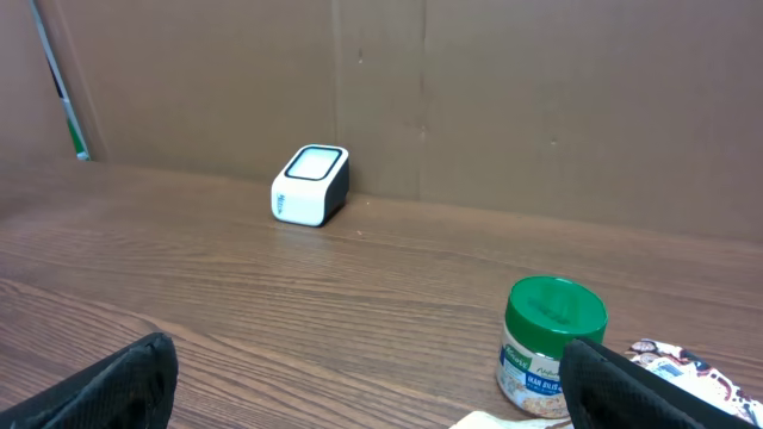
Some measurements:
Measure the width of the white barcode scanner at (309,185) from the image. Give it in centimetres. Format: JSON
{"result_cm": 11.8}

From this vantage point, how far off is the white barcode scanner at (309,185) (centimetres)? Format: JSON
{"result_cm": 55.0}

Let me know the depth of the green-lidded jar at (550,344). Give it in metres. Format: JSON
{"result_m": 0.248}

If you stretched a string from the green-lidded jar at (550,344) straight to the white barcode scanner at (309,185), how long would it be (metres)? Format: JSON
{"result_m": 0.387}

